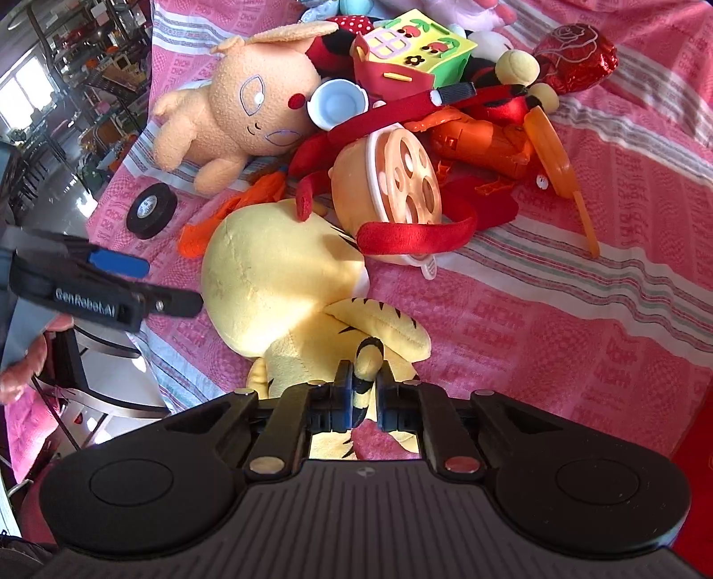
Depth of pixel (286,239) from the viewer? I'd estimate 18.2 cm.
Estimate how far from the lens pixel (541,364) is. Roughly 20.4 cm from the viewpoint.
distance from camera to pixel (155,341)? The camera is 26.3 cm from pixel (155,341).
From this vantage point, how far off is pixel (277,260)? Estimated at 17.5 cm.
Need depth of pixel (124,116) from the camera. About 192.3 cm.
Compute the depth of pixel (508,129) in camera coordinates. Approximately 25.3 cm.
Camera-to-pixel (273,351) range? Looks like 15.9 cm.
Measure the straight-line distance from pixel (286,239) to pixel (277,260). 1.4 cm or so.
